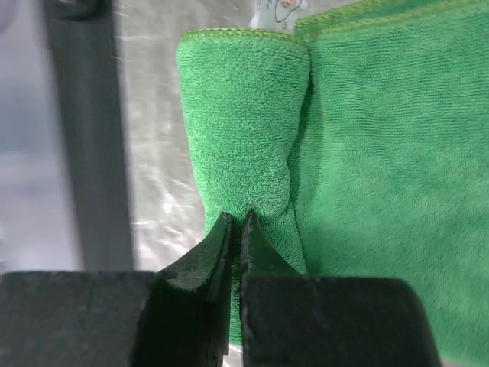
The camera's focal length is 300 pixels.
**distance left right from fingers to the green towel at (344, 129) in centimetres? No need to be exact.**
Right 5 cm

